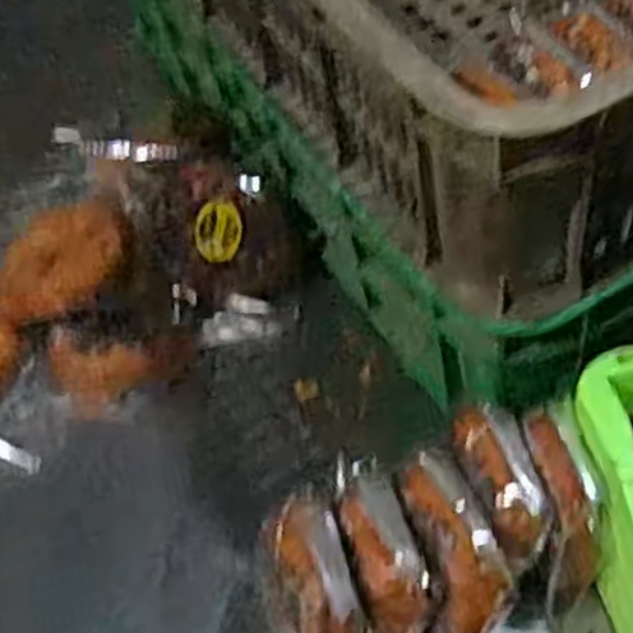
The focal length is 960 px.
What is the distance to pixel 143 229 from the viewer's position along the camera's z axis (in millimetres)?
697

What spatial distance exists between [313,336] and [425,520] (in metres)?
0.22

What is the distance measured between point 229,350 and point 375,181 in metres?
0.19

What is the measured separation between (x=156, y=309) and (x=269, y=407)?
0.11 meters

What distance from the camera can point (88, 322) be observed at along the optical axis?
0.68 meters

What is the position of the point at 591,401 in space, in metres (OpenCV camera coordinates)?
(0.150, 0.047, 0.508)

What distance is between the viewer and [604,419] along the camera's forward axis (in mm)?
494

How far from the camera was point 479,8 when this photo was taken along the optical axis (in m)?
0.68

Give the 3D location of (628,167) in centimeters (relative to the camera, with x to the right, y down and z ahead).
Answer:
(15.7, -7.5, 46.3)

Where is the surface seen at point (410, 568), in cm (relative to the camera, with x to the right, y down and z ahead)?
(4.6, 12.2, 47.1)

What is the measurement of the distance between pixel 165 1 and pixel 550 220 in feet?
1.39

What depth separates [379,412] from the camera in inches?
25.24

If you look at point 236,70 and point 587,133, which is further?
point 236,70

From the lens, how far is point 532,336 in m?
0.49

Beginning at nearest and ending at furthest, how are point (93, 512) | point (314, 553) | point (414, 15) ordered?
point (314, 553)
point (93, 512)
point (414, 15)

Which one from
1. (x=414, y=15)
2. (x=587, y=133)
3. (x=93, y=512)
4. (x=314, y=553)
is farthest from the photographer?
(x=414, y=15)

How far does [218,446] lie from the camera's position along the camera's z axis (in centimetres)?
64.8

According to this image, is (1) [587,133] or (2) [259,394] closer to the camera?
(1) [587,133]

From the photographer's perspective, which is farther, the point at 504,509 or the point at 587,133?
the point at 504,509

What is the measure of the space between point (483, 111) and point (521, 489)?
0.654 ft

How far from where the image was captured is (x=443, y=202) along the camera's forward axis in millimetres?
476

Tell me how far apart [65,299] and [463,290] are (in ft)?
0.99

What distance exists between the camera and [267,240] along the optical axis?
2.288 feet
